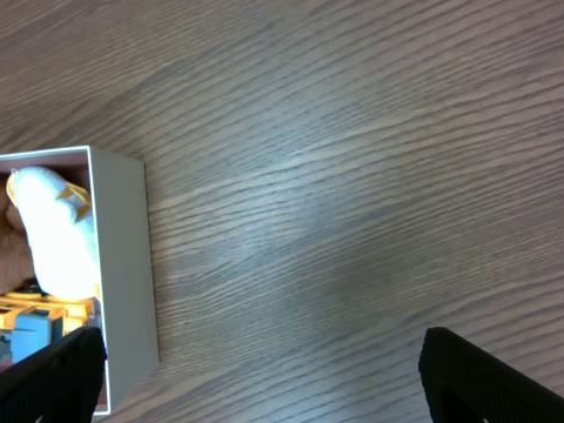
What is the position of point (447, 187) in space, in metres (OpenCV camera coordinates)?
(0.140, -0.021, 0.335)

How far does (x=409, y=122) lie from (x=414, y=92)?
27mm

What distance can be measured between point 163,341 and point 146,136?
19.4 cm

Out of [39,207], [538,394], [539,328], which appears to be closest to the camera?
[538,394]

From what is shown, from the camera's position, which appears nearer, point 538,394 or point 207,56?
point 538,394

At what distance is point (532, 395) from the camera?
6.3cm

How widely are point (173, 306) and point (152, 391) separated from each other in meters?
0.09

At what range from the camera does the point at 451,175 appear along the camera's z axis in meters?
0.34

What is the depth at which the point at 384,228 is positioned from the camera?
1.111ft

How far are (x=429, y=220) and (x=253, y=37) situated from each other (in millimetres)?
227

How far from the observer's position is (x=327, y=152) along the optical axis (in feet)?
1.12

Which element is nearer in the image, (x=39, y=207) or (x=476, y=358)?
(x=476, y=358)

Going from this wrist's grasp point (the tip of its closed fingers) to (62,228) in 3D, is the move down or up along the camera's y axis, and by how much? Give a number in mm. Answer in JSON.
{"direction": "up", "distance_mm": 21}

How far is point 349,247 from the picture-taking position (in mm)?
341

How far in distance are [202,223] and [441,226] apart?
210mm

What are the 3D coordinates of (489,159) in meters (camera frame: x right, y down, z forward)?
(0.175, -0.044, 0.333)

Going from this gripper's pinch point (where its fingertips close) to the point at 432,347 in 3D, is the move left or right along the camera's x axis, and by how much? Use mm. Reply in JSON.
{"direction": "right", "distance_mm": 42}

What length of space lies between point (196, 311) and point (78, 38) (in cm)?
29.1

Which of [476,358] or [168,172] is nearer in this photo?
[476,358]

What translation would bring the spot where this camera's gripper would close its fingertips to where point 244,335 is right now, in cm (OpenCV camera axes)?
(-2.8, 7.9, 25.3)

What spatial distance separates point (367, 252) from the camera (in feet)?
1.11

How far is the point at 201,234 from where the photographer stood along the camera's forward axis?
0.35 metres

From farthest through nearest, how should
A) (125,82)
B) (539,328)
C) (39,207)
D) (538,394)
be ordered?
(125,82)
(539,328)
(39,207)
(538,394)

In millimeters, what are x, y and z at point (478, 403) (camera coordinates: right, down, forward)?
(37, 36, 73)

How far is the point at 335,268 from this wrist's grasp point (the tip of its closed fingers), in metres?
0.25

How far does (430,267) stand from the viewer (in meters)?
0.34

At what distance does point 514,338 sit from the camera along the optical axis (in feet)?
1.08
